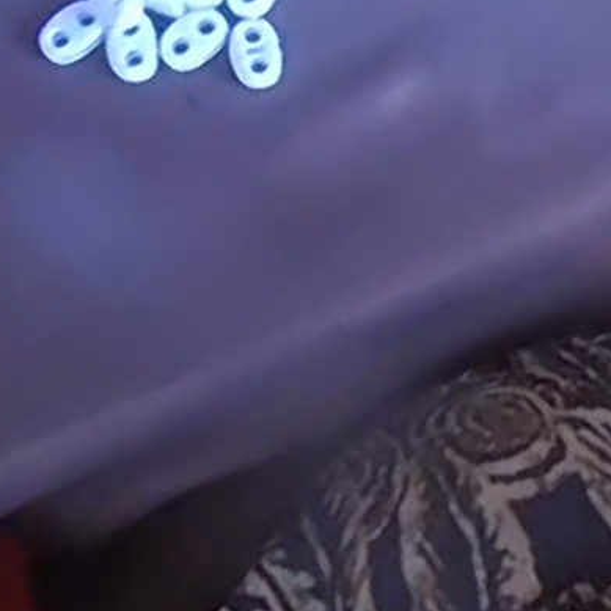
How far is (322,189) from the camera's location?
0.319 m

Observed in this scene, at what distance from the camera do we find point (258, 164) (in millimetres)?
321

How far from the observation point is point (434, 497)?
1.004 ft

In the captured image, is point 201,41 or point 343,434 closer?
point 201,41

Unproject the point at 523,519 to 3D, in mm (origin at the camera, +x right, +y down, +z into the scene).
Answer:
(59, 57, 288)

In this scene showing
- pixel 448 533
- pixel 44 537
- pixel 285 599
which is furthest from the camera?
pixel 44 537

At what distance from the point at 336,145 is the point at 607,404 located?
0.361ft

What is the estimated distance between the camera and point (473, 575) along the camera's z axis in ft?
0.929

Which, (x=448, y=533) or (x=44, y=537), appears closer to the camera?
(x=448, y=533)

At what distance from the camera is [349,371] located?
0.348 metres

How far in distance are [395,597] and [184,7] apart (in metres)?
0.183

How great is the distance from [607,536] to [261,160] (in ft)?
0.476

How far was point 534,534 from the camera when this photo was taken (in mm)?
283

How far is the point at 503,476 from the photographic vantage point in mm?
300

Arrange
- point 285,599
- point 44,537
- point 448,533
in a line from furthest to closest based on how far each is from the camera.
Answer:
point 44,537
point 285,599
point 448,533

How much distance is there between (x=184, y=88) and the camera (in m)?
0.319

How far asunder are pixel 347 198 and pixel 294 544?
0.110 m

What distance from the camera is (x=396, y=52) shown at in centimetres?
32.0

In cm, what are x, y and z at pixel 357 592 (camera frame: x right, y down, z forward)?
(1.5, 8.0, 30.4)

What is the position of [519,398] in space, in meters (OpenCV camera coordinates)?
(0.066, 0.028, 0.324)

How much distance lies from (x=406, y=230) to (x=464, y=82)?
4.9 cm

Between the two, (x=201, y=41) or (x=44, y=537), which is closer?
(x=201, y=41)
